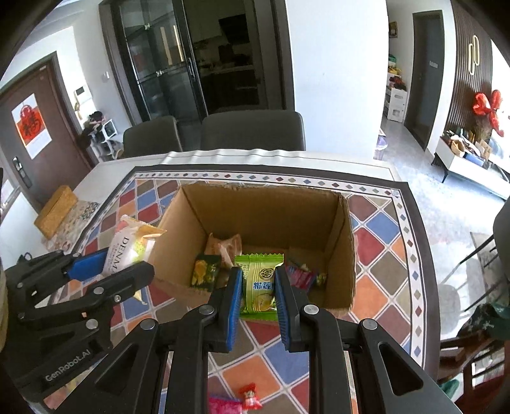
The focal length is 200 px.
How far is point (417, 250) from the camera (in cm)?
30.4
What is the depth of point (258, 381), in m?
0.21
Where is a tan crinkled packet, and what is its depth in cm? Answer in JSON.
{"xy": [225, 247], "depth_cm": 31.7}
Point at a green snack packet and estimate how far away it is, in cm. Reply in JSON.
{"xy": [259, 280], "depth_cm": 11.1}
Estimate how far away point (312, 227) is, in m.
0.29
